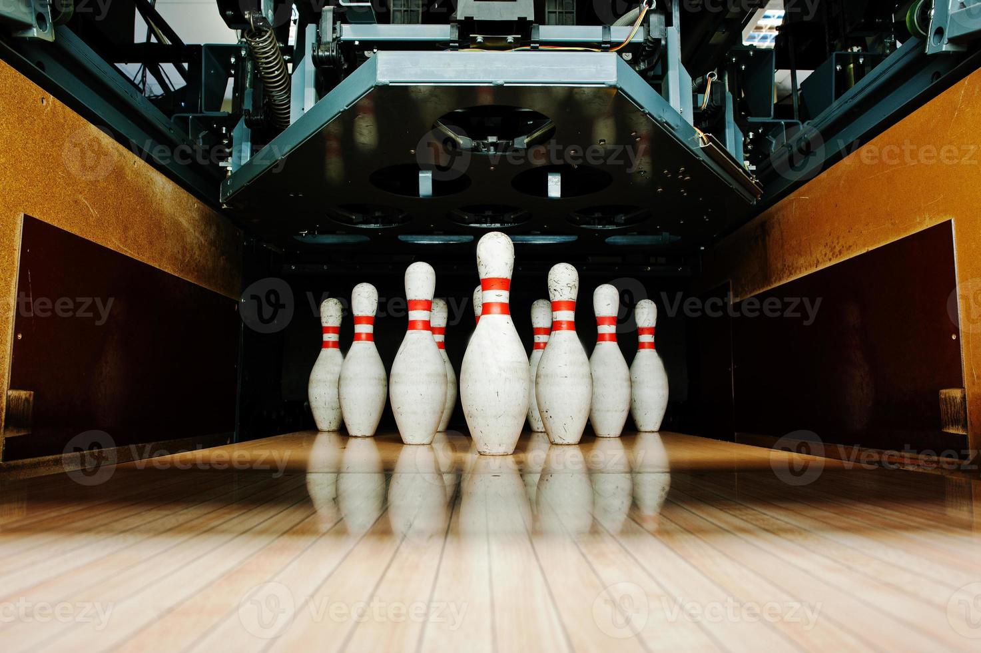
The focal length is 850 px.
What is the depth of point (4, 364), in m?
1.231
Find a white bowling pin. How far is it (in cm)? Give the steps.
Position in the image: (495, 358)
Opposite edges: (495, 232), (495, 454)
Size in pixels = 454 - 232 = 222 px
True size ≈ 38.0 cm
Distance from the camera = focal length × true size / size in pixels = 850 × 38.0 / 222 = 145.5 cm
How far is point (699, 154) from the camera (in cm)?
145.9
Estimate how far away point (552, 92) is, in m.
1.293
